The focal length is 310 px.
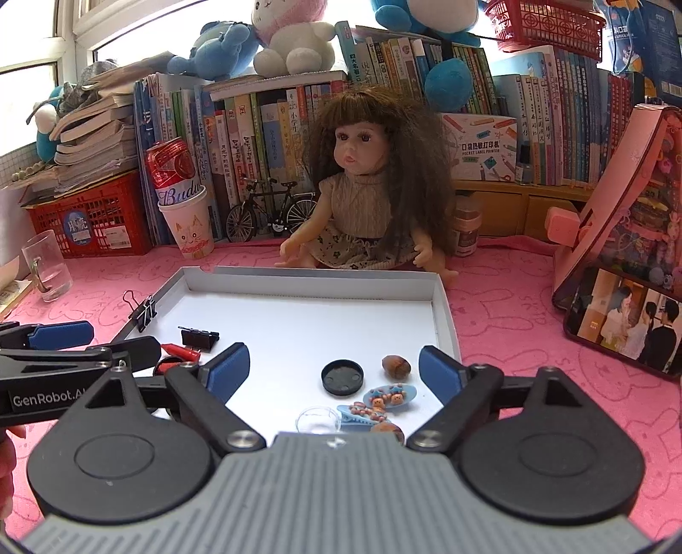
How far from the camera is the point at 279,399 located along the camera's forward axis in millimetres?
231

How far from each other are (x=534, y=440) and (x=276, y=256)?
41.9 centimetres

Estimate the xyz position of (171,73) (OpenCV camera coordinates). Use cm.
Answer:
(-27.8, -33.2, 40.4)

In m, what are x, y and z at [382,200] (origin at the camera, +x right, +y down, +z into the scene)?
(0.053, -0.083, 0.363)

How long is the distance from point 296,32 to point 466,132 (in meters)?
0.308

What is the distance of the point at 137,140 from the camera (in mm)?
418

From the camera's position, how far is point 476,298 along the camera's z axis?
33.0 centimetres

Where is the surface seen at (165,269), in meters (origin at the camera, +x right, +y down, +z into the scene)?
(-0.262, -0.003, 0.435)

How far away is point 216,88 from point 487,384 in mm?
512

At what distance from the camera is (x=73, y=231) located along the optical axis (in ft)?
1.613

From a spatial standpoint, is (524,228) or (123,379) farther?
(524,228)

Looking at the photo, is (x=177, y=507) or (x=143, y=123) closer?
(x=177, y=507)

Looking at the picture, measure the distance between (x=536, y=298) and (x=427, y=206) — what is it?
0.557 ft

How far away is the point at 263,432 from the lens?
20.5cm

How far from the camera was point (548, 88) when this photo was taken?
1.107 ft

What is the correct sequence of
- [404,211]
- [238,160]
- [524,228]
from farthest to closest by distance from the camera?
[238,160]
[524,228]
[404,211]

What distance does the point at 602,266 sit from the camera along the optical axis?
0.767 ft

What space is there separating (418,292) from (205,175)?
37.6 centimetres

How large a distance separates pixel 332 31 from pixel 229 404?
506 millimetres

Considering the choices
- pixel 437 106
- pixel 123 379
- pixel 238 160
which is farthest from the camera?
pixel 238 160

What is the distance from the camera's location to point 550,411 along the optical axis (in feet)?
0.186

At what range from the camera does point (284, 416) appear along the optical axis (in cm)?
21.6

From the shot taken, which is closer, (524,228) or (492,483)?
(492,483)
